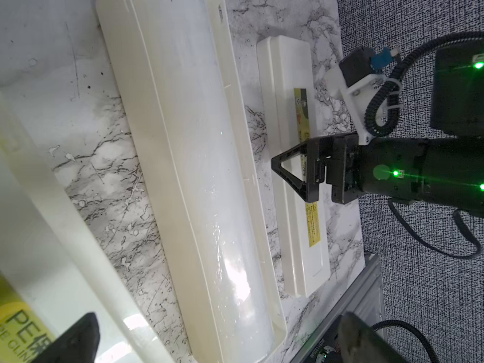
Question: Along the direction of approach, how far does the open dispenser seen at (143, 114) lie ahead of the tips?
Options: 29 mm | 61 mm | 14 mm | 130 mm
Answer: 130 mm

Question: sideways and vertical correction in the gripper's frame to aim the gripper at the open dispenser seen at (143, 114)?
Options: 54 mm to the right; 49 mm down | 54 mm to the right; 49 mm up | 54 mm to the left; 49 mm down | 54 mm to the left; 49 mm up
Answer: 54 mm to the left; 49 mm up

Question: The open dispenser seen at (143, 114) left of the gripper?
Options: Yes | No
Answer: Yes

